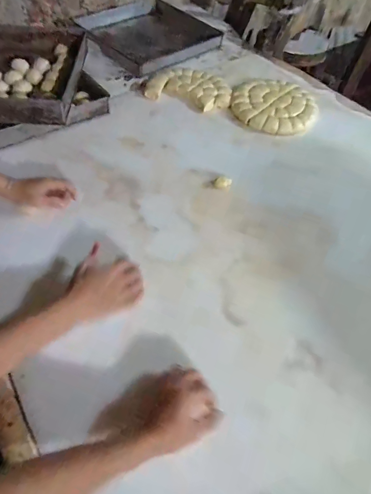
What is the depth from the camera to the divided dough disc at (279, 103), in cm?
98.5
